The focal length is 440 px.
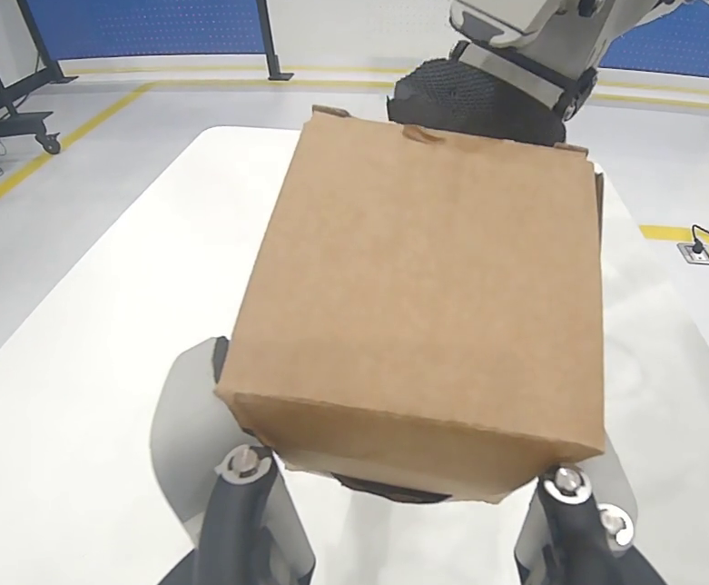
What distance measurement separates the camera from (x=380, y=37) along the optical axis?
9.381 feet

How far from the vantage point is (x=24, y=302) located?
146.7cm

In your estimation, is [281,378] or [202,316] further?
[202,316]

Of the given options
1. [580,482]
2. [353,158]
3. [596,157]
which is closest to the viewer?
[580,482]

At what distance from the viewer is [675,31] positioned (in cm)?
251.7

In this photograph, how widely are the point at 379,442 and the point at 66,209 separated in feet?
7.156

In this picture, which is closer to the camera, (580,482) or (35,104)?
(580,482)

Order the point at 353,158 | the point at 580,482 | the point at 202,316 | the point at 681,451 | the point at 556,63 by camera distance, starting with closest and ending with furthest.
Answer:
the point at 580,482 < the point at 353,158 < the point at 556,63 < the point at 681,451 < the point at 202,316

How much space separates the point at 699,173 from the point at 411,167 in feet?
8.114

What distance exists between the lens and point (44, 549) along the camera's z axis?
23.9 centimetres

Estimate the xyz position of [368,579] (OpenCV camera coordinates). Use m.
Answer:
(0.006, 0.157, 0.216)

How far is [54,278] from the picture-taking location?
155.3 cm

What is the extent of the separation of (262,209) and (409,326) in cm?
46.8

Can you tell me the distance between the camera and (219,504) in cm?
7.8

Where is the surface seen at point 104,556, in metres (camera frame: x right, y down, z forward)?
(-0.142, 0.147, 0.234)

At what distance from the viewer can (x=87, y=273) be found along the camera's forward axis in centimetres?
44.6

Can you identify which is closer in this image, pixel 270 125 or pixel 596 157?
pixel 596 157

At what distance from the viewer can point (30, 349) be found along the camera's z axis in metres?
0.367

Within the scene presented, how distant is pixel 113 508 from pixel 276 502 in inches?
9.17

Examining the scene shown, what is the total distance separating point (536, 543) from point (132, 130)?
285.2 cm

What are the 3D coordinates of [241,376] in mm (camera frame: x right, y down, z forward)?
(-22, 17, 88)

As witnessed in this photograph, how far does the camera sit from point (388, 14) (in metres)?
2.772

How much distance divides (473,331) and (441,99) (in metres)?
0.112
